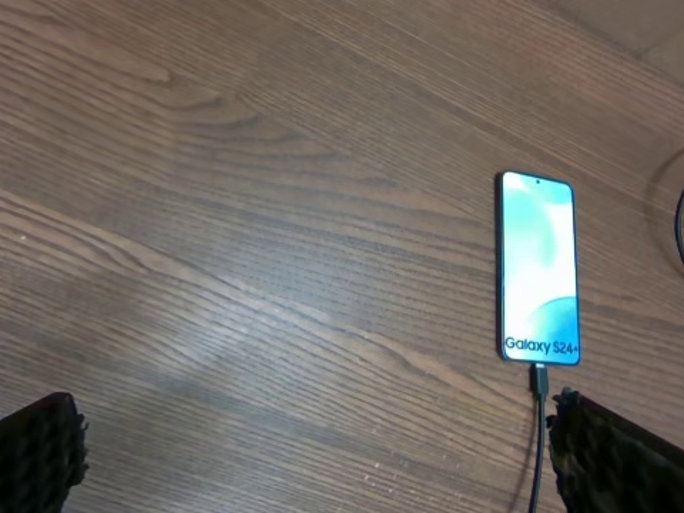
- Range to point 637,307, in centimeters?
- 43.8 cm
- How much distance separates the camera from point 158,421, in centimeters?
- 27.5 cm
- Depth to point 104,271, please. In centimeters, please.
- 27.9 cm
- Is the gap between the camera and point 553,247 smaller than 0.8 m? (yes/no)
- yes
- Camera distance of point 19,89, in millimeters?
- 280 mm
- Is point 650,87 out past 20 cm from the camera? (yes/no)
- yes
